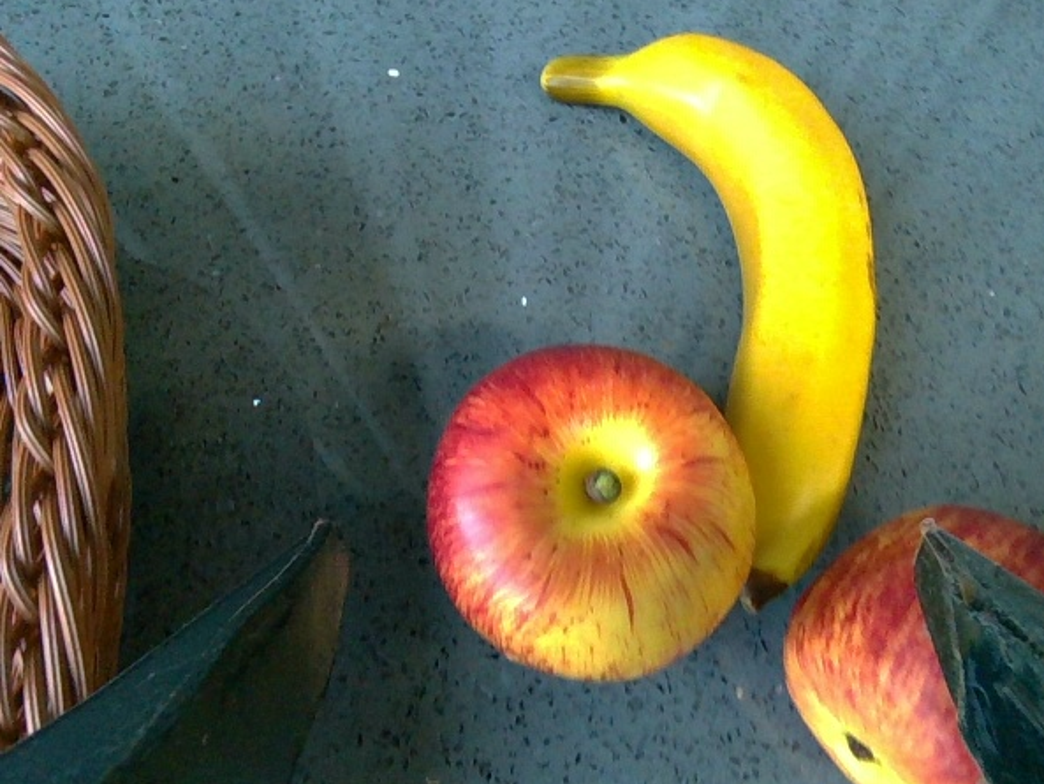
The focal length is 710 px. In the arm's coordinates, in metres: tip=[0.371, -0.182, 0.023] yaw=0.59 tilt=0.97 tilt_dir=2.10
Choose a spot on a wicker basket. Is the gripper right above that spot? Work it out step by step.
Wicker basket: at (64, 453)
Where the gripper would land: (591, 589)
Error right in the picture ≈ -0.095 m
Error up in the picture ≈ 0.019 m
Picture right, in the arm's axes = (cos(yaw), sin(yaw)) = (cos(0.59), sin(0.59)) = (0.831, 0.556)
Picture up, in the arm's axes = (-sin(yaw), cos(yaw)) = (-0.556, 0.831)
Move = error right · picture right + error up · picture up = -0.095 · (0.831, 0.556) + 0.019 · (-0.556, 0.831) = (-0.090, -0.037) m
Goal = tip + move = (0.371, -0.182) + (-0.090, -0.037) = (0.281, -0.219) m
Length of the move = √((-0.090)² + (-0.037)²) = 0.097 m
Lined up (within 0.02 m)? 0.097 ≥ 0.02, so no
